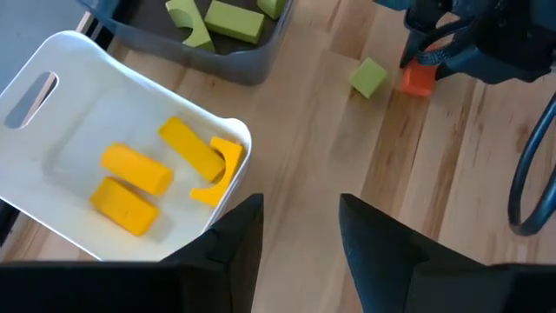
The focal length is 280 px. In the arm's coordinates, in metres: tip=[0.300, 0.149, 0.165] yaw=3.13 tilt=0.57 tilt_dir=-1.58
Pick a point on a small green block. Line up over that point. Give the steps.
Small green block: pixel (369, 75)
Where the gripper would land: (291, 217)
Gap right in the image ≈ 0.085 m
Gap up in the image ≈ 0.149 m
Image right, in the arm's axes = (cos(yaw), sin(yaw)) = (cos(3.13), sin(3.13)) = (-1.000, 0.012)
Image up, in the arm's axes = (-sin(yaw), cos(yaw)) = (-0.012, -1.000)
Move = gap right · image right + gap up · image up = 0.085 · (-1.000, 0.012) + 0.149 · (-0.012, -1.000) = (-0.087, -0.148) m
Target = tip + move = (0.300, 0.149) + (-0.087, -0.148) = (0.213, 0.001) m
Distance to move = √((-0.087)² + (-0.148)²) = 0.172 m
Lined up before moving (within 0.02 m)? 0.172 ≥ 0.02, so no
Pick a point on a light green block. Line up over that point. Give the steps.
Light green block: pixel (182, 17)
Where the gripper would land: (291, 217)
Gap right in the image ≈ -0.115 m
Gap up in the image ≈ 0.211 m
Image right, in the arm's axes = (cos(yaw), sin(yaw)) = (cos(3.13), sin(3.13)) = (-1.000, 0.012)
Image up, in the arm's axes = (-sin(yaw), cos(yaw)) = (-0.012, -1.000)
Move = gap right · image right + gap up · image up = -0.115 · (-1.000, 0.012) + 0.211 · (-0.012, -1.000) = (0.112, -0.212) m
Target = tip + move = (0.300, 0.149) + (0.112, -0.212) = (0.412, -0.063) m
Distance to move = √(0.112² + (-0.212)²) = 0.240 m
Lined up before moving (within 0.02 m)? 0.240 ≥ 0.02, so no
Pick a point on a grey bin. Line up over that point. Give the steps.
Grey bin: pixel (135, 18)
Where the gripper would land: (291, 217)
Gap right in the image ≈ -0.179 m
Gap up in the image ≈ 0.228 m
Image right, in the arm's axes = (cos(yaw), sin(yaw)) = (cos(3.13), sin(3.13)) = (-1.000, 0.012)
Image up, in the arm's axes = (-sin(yaw), cos(yaw)) = (-0.012, -1.000)
Move = gap right · image right + gap up · image up = -0.179 · (-1.000, 0.012) + 0.228 · (-0.012, -1.000) = (0.176, -0.230) m
Target = tip + move = (0.300, 0.149) + (0.176, -0.230) = (0.476, -0.081) m
Distance to move = √(0.176² + (-0.230)²) = 0.290 m
Lined up before moving (within 0.02 m)? 0.290 ≥ 0.02, so no
